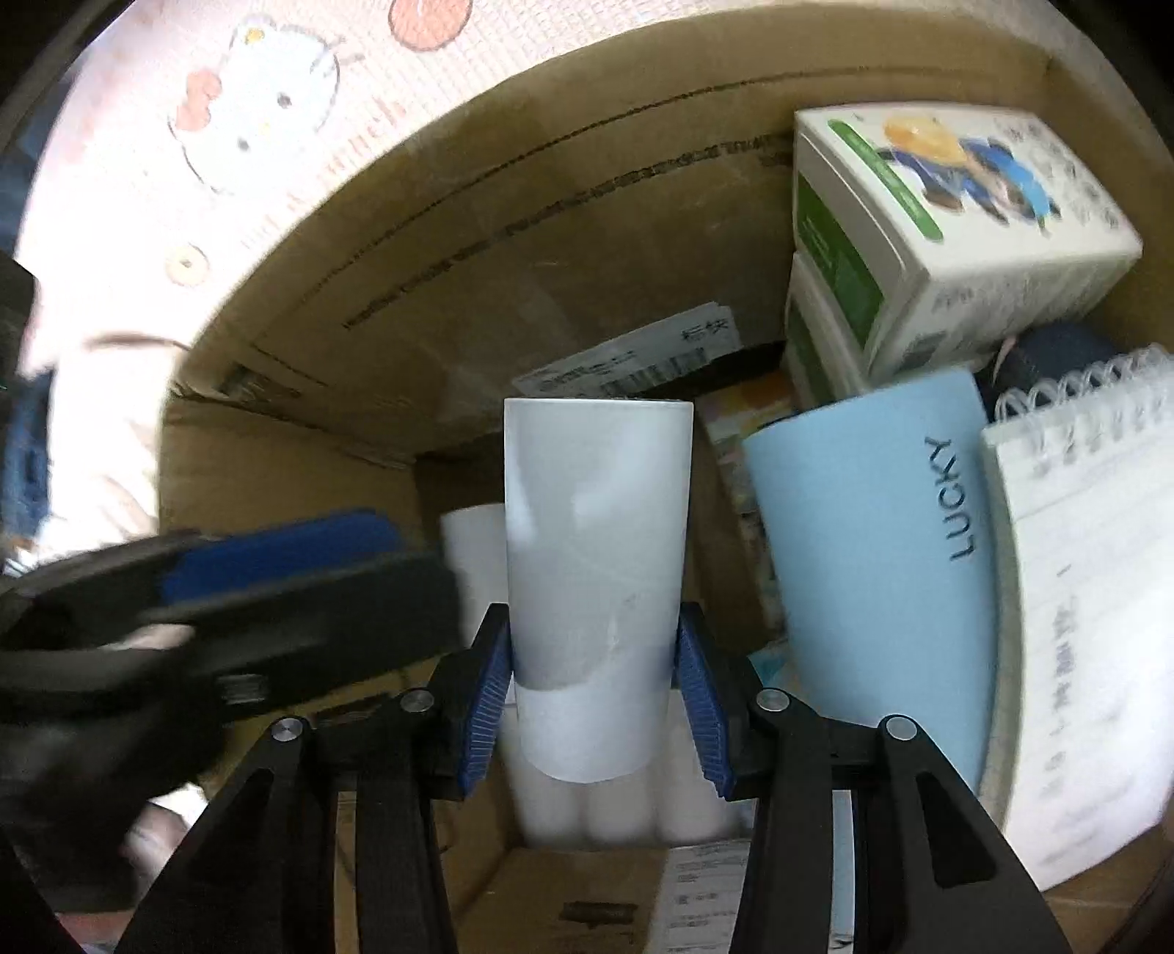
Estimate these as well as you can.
- Drawing a vertical divider line midway between the white roll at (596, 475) and the light blue folder, which side of it is the white roll on, right or left?
A) left
B) right
- A
- If the image were cropped to keep only x < width / 2, would the light blue folder be cut out?
A) no
B) yes
- B
